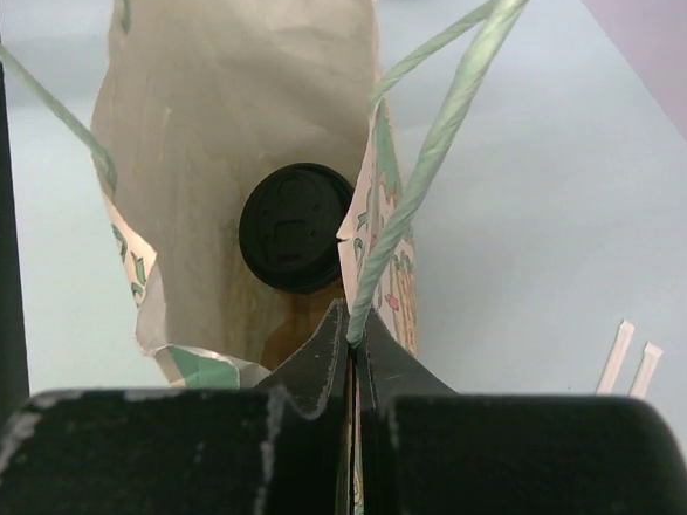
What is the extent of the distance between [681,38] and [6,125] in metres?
0.714

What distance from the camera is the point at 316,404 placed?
0.231 feet

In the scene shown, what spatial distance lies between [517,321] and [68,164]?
17.45 inches

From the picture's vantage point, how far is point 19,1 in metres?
0.510

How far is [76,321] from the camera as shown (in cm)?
37.5

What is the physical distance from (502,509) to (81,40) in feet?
1.993

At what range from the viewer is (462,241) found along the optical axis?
17.07 inches

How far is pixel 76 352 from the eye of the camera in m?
0.365

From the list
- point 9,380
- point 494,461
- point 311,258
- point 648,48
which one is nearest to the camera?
point 494,461

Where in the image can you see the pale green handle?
(439, 141)

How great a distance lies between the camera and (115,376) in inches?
14.17

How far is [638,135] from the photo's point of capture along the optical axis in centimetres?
50.8

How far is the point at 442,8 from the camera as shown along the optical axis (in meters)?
0.563

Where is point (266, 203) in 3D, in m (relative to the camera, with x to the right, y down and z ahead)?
(-0.051, -0.037, 0.300)

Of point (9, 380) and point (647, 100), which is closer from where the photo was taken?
point (9, 380)

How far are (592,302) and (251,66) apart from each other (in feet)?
1.190

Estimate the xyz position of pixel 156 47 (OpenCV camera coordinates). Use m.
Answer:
(-0.085, -0.096, 0.206)

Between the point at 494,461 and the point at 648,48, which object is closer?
the point at 494,461
